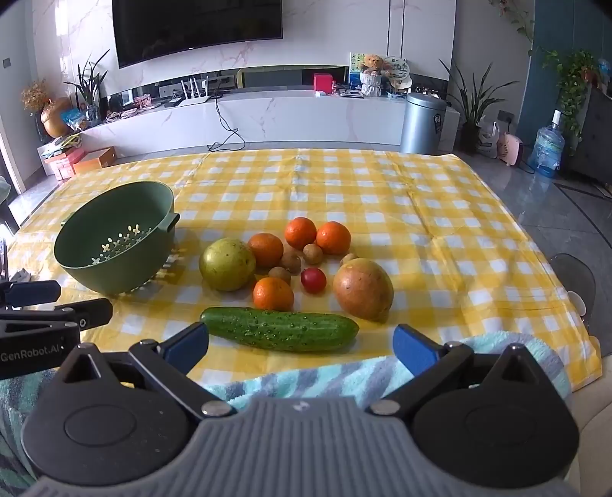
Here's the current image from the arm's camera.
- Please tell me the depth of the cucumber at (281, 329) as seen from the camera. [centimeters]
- Around 26.3 cm.
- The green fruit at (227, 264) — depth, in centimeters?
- Around 30.3 cm.
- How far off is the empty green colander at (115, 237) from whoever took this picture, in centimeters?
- Around 40.8 cm.
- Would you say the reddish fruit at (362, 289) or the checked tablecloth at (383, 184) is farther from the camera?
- The checked tablecloth.
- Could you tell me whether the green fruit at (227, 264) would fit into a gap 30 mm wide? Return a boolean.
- False
